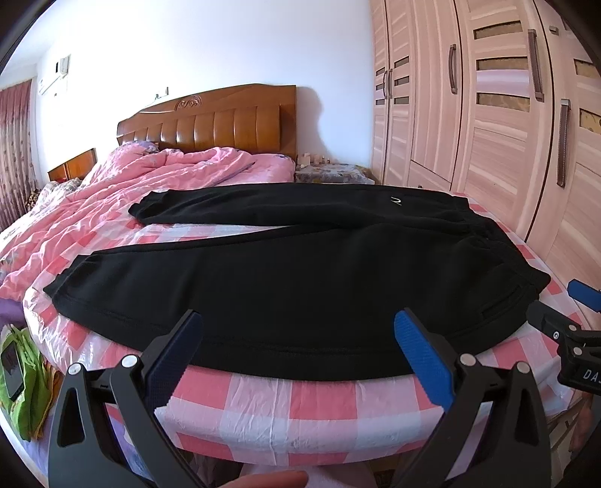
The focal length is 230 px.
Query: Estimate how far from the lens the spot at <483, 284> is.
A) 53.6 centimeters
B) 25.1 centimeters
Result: B)
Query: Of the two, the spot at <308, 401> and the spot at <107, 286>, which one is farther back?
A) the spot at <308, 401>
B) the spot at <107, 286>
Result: B)
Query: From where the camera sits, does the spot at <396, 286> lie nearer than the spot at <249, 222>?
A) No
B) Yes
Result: B)
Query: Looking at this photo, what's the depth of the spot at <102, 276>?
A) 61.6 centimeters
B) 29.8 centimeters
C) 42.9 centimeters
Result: B)
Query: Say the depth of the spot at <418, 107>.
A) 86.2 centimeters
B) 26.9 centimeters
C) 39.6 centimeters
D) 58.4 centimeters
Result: A)
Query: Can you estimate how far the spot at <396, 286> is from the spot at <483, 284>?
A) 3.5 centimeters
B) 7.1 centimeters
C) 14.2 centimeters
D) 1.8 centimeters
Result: C)
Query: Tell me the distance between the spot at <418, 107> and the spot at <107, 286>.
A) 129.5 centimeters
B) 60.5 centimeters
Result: A)
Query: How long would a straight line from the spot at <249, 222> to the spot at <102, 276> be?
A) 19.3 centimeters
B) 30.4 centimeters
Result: B)
